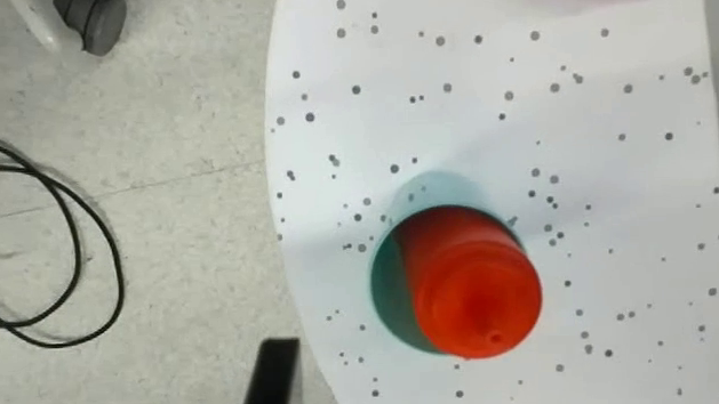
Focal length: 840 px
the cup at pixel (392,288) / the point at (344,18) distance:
105 mm
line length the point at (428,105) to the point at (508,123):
29 mm
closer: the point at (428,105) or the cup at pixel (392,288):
the cup at pixel (392,288)
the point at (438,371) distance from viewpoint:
320 mm
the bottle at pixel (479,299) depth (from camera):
214 mm
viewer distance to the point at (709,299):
305 mm
